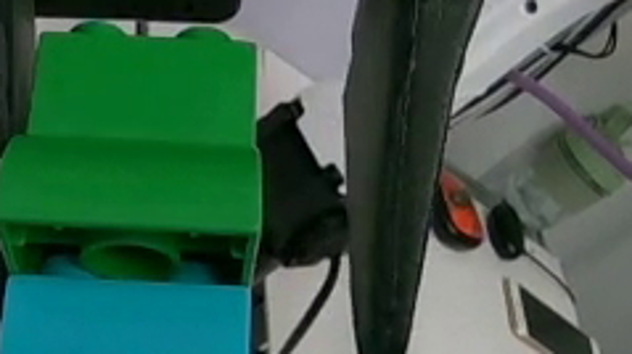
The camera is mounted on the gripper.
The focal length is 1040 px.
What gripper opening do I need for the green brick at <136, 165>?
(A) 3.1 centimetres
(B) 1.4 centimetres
A

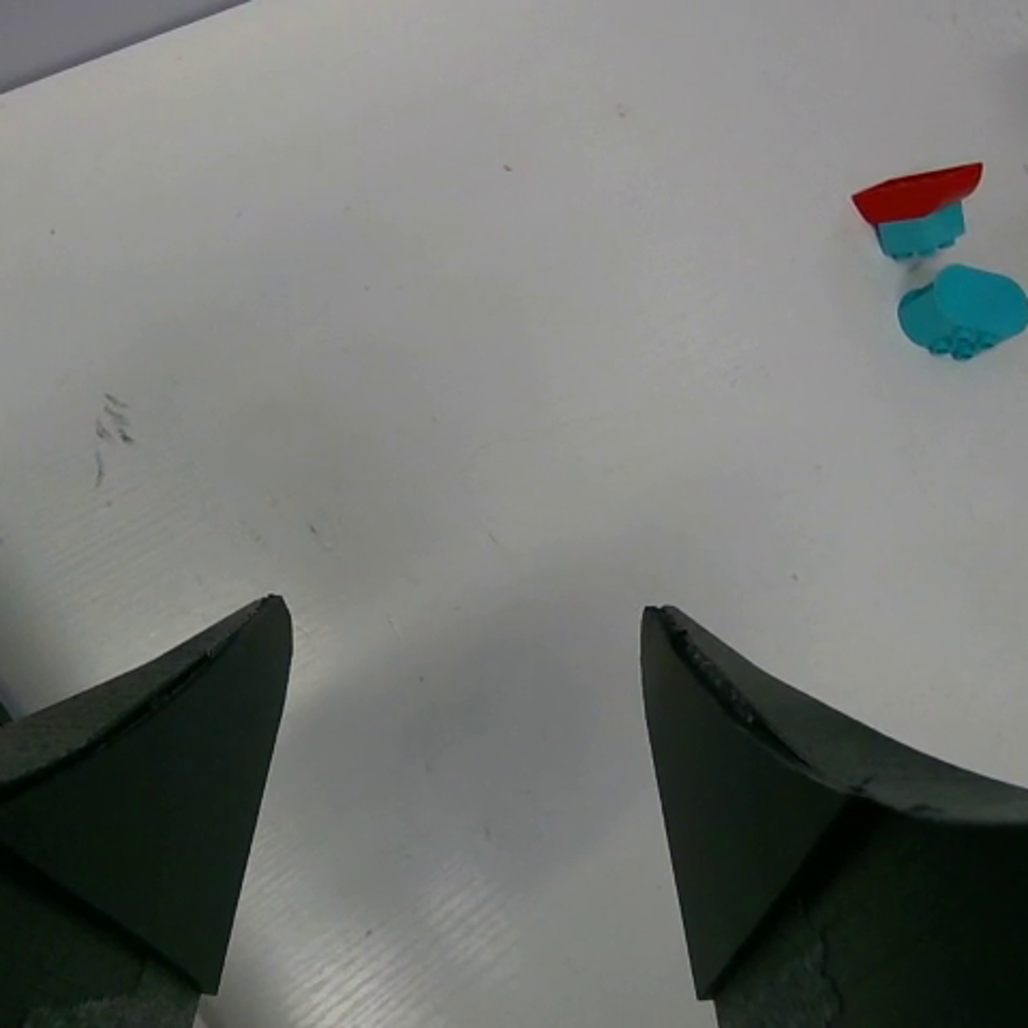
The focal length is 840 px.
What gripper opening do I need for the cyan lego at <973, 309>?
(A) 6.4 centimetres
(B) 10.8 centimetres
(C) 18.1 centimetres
A

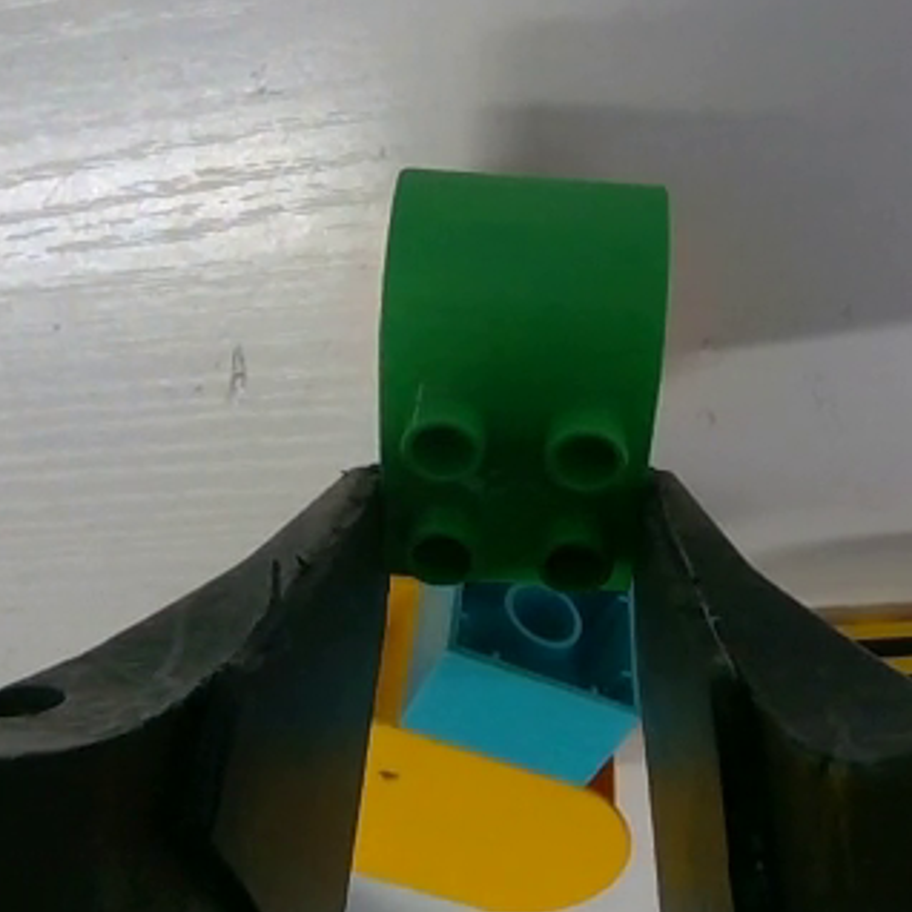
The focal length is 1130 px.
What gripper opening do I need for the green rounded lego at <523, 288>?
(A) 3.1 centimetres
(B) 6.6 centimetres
A

